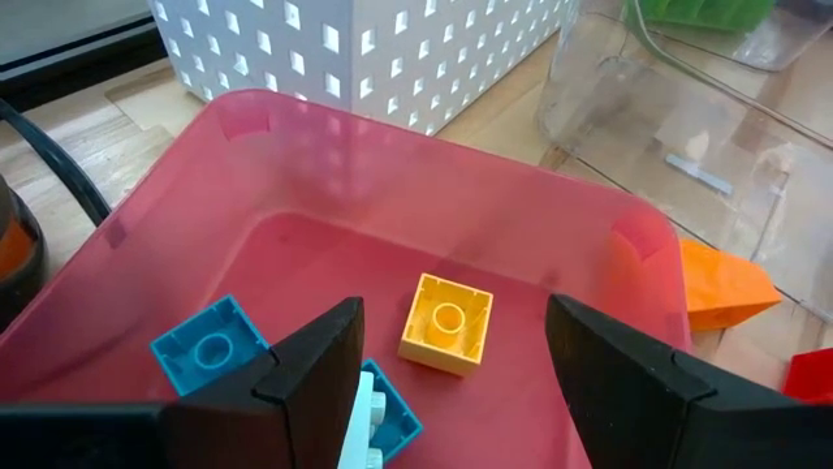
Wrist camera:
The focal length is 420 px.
Prompt: What's nearer the camera in this picture, the blue brick @ (x=212, y=344) or the translucent pink plastic tray?
Response: blue brick

Prompt: To grasp the yellow square plastic brick @ (x=444, y=334), what opening width is needed in mm? No need to be exact. Digits only.
Response: 32

